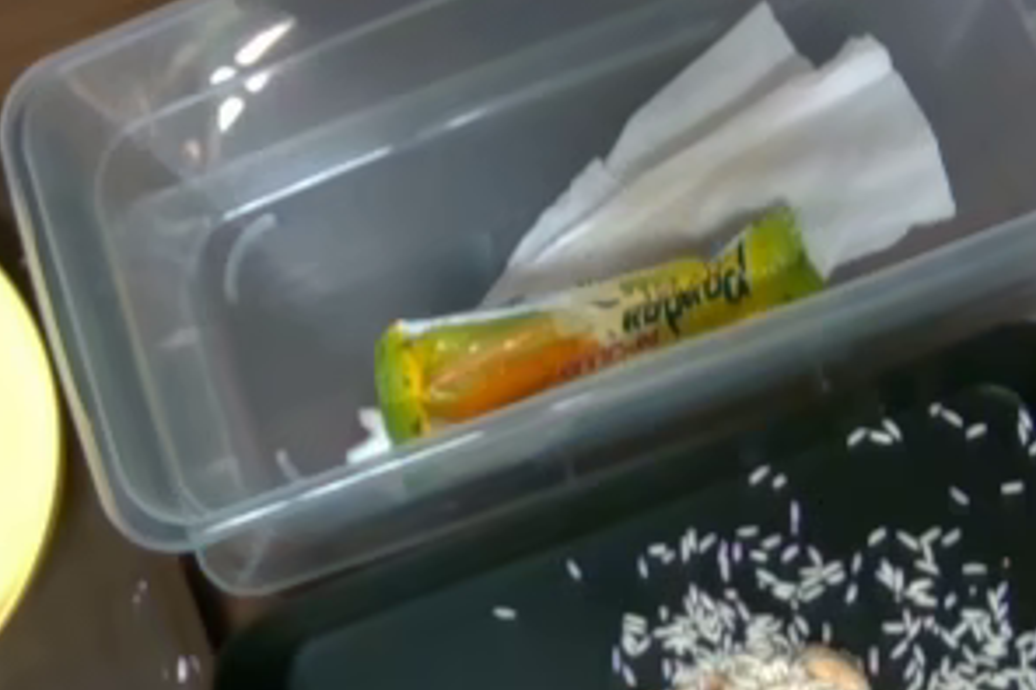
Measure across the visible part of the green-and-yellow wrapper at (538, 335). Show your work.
Physical span ≈ 13.2 cm
Edge pixels: (378, 389), (803, 248)
Span in pixels = √((803 - 378)² + (389 - 248)²) = 448 px
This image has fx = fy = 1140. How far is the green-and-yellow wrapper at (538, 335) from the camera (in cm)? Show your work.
Depth = focal length · physical span / span in pixels = 1140 · 13.2 / 448 = 33.6 cm
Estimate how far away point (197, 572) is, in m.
0.368
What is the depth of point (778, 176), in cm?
33.9
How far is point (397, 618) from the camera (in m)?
0.358
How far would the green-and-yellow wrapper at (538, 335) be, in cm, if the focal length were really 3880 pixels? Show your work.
Depth = focal length · physical span / span in pixels = 3880 · 13.2 / 448 = 114.3 cm
